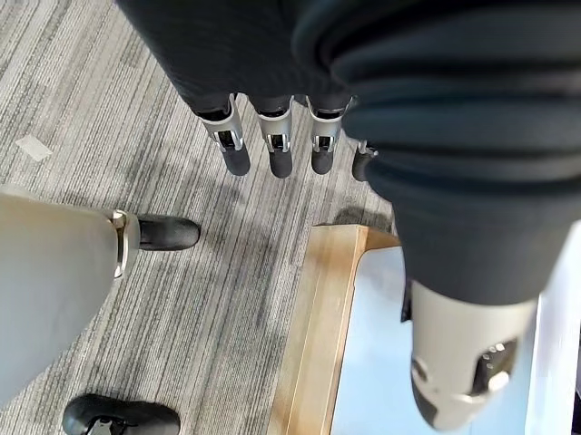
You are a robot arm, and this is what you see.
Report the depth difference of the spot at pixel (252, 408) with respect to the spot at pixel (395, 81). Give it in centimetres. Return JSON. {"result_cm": 54.1}
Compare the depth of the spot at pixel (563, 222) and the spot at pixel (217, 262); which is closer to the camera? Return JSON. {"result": "spot at pixel (563, 222)"}
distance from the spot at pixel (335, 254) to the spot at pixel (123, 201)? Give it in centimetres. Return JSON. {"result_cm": 41.0}
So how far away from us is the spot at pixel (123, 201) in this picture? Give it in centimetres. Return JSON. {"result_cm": 53.7}
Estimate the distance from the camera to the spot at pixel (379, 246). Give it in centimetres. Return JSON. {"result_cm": 49.4}
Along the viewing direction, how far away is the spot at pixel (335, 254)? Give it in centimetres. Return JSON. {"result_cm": 53.4}
